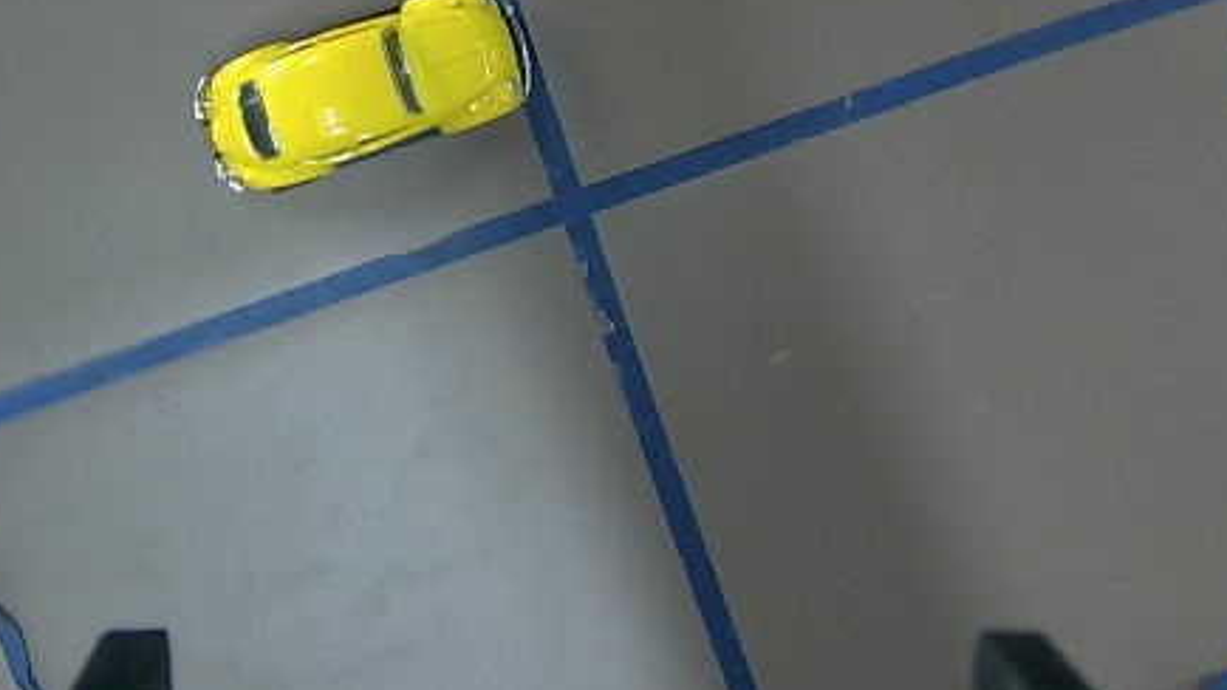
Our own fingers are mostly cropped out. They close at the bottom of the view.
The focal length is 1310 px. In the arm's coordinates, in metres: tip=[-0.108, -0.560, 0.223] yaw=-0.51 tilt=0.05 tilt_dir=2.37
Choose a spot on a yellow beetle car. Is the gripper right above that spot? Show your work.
Yellow beetle car: pixel (436, 66)
Going straight down, the gripper lands at: (540, 300)
Gap right in the picture: about -0.031 m
Gap up in the picture: about 0.073 m
Picture right, in the arm's axes = (cos(yaw), sin(yaw)) = (cos(-0.51), sin(-0.51)) = (0.873, -0.488)
Picture up, in the arm's axes = (-sin(yaw), cos(yaw)) = (0.488, 0.873)
Move = gap right * picture right + gap up * picture up = -0.031 * (0.873, -0.488) + 0.073 * (0.488, 0.873) = (0.009, 0.079) m
New position = tip + move = (-0.108, -0.560) + (0.009, 0.079) = (-0.099, -0.481) m
Distance to move = sqrt(0.009^2 + 0.079^2) = 0.080 m
Lined up (within 0.02 m)? 0.080 >= 0.02, so no
